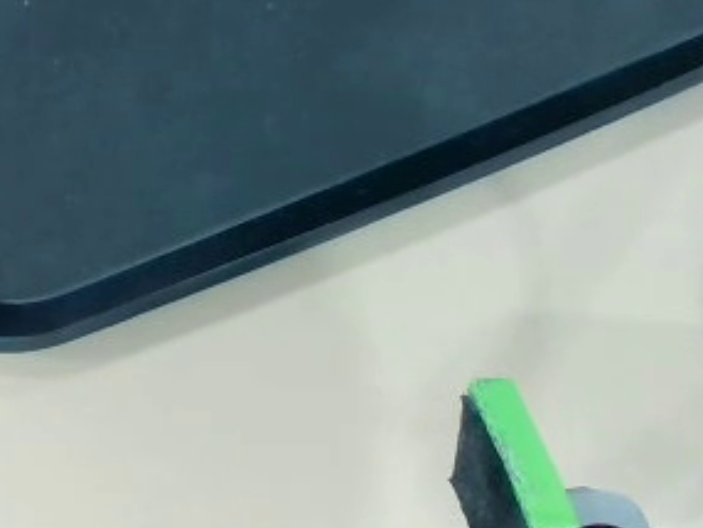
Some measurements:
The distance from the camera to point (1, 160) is 10.4 inches.
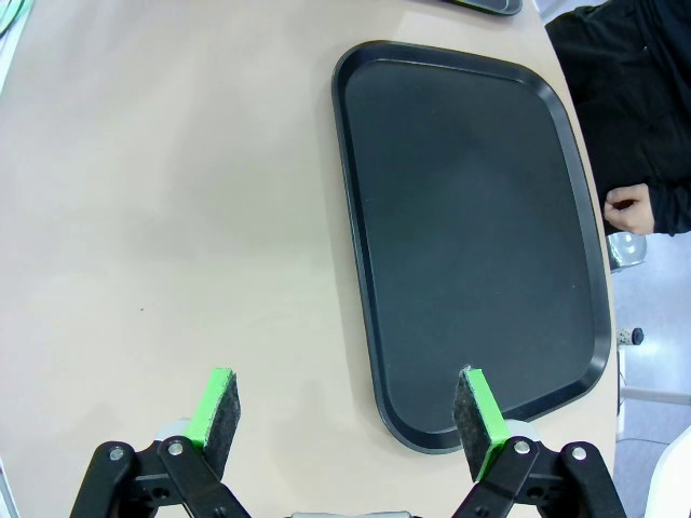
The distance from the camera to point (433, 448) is 10.7 inches.
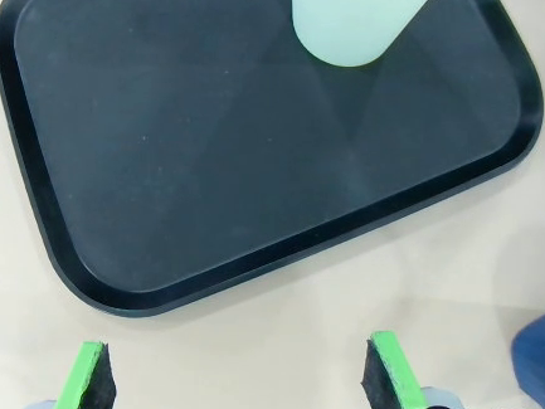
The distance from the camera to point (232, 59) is 11.1 inches.
